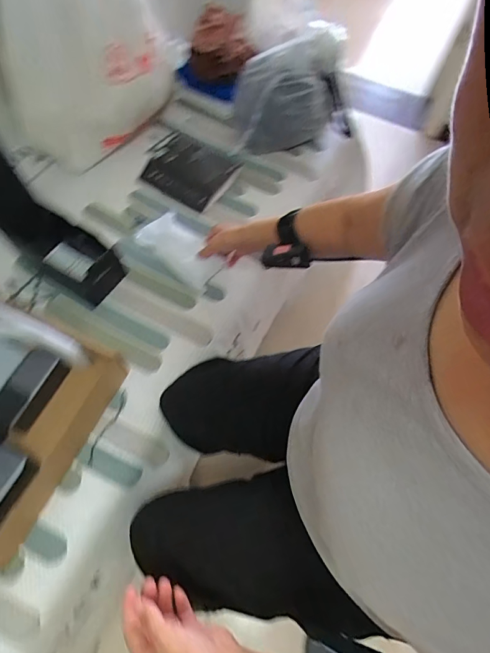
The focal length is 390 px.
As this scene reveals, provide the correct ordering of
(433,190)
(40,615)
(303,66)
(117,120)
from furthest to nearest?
(117,120)
(303,66)
(40,615)
(433,190)

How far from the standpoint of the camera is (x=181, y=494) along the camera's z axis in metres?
0.603

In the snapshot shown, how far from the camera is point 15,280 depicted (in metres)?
0.748

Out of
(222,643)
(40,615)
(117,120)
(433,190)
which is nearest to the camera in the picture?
(433,190)

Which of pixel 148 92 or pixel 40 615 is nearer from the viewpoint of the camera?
pixel 40 615

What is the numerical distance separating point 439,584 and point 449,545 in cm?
2.5

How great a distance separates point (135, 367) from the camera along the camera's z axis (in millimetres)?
675

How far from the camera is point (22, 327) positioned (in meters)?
0.609

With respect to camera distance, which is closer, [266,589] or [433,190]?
[433,190]

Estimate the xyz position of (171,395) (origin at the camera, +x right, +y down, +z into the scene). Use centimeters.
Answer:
(-11.9, 11.1, 62.9)

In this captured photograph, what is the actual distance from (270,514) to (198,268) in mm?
446

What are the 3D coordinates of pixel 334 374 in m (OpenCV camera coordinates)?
(0.083, 0.045, 0.361)

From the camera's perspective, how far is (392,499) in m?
0.258

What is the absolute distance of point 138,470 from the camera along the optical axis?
628 mm

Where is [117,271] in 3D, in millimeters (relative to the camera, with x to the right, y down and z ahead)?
(-239, -103, 724)

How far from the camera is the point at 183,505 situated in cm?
58.9

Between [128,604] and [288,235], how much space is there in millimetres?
488

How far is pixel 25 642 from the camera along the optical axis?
20.58 inches

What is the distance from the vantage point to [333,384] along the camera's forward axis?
1.177 feet

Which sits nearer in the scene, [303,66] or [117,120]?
[303,66]

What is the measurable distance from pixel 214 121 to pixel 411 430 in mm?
900

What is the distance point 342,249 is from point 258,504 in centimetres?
40.1

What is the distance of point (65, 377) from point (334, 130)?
0.777m
